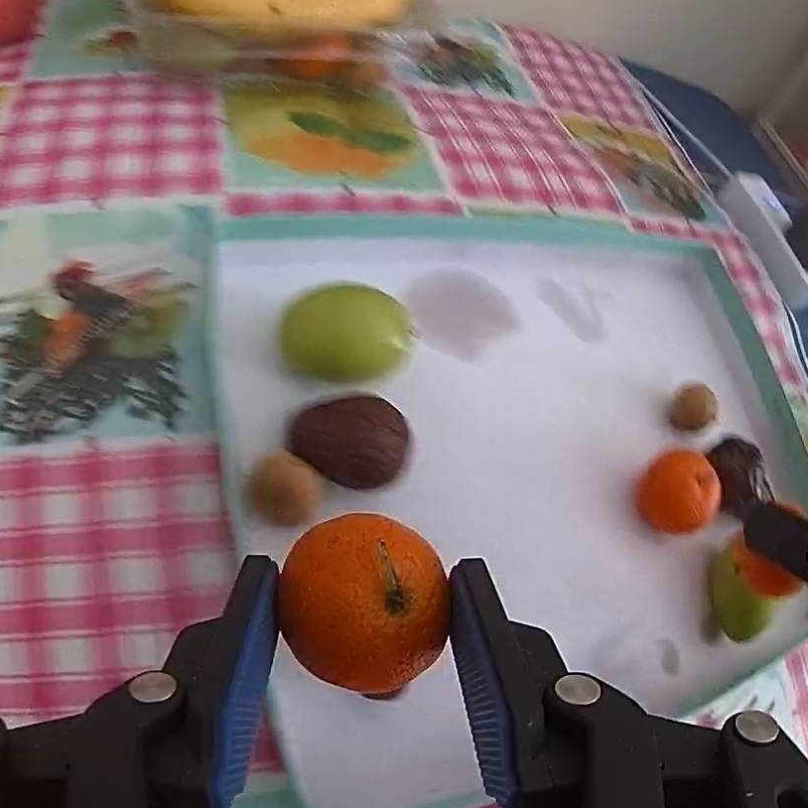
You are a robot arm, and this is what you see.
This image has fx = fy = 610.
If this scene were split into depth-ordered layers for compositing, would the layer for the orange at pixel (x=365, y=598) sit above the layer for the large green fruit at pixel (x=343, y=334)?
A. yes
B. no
A. yes
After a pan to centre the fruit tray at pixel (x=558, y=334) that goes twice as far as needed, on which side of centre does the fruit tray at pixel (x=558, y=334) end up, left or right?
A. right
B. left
B. left
